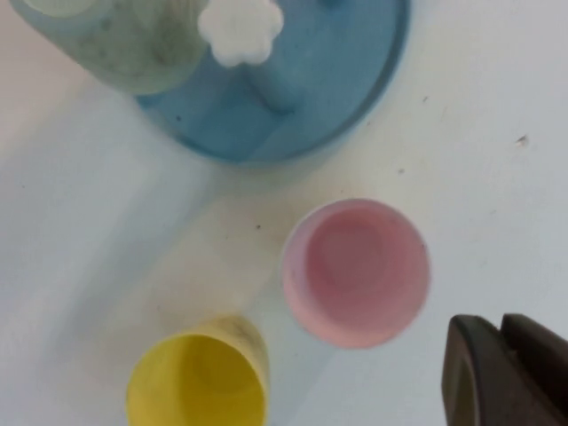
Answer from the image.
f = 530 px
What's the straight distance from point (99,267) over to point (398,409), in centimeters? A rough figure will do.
Around 25 centimeters.

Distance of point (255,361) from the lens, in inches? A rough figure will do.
Around 13 inches.

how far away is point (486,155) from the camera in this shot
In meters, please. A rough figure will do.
Around 0.38 meters.

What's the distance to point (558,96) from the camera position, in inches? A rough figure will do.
Around 15 inches.

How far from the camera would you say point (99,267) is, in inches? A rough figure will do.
Around 16 inches.

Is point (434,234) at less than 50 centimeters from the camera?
Yes.

